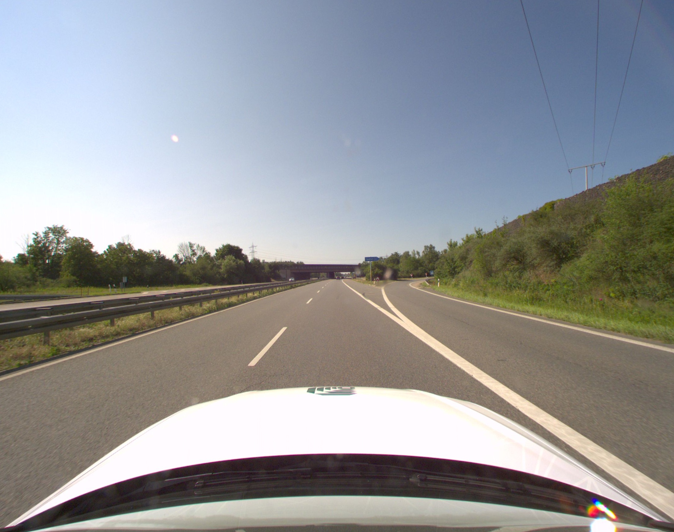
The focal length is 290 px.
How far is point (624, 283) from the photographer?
40.4 feet

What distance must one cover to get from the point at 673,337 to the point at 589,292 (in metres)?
8.25

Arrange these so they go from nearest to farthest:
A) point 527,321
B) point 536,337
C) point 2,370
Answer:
point 2,370, point 536,337, point 527,321

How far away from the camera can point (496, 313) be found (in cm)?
1176

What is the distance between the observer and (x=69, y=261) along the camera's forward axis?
68.8m

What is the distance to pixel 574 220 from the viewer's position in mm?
18836

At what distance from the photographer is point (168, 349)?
6.11m

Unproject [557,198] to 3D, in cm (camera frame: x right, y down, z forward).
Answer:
(1807, -544, 2507)

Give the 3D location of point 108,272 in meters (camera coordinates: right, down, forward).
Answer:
(-58.08, 1.67, 72.42)

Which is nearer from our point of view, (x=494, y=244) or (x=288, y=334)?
(x=288, y=334)

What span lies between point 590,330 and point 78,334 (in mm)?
14252

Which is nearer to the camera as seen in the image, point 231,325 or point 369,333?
point 369,333

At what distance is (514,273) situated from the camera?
22.7 metres

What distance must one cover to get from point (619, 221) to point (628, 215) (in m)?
0.47

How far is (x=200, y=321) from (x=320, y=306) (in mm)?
6314

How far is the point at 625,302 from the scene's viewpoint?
37.2ft

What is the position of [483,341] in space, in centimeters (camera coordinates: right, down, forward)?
(328, 170, 671)

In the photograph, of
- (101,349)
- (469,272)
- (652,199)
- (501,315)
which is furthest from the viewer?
(469,272)

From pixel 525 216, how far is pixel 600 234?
1453 cm

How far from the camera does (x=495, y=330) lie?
8.15m

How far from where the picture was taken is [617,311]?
35.8 ft

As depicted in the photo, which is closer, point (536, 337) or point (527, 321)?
point (536, 337)

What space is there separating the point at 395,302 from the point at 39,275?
95775mm
